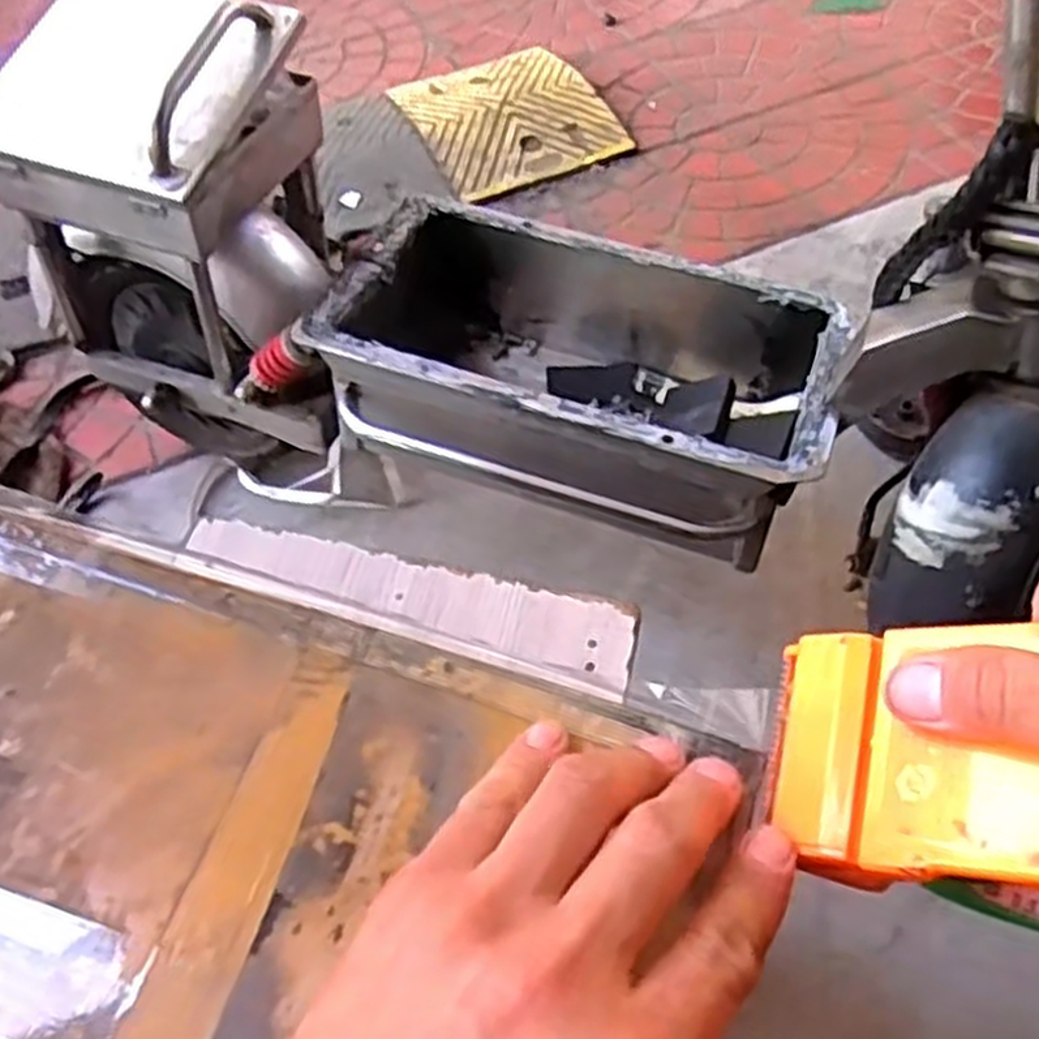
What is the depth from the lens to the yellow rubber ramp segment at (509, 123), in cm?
135.2
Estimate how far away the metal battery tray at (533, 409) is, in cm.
80.7
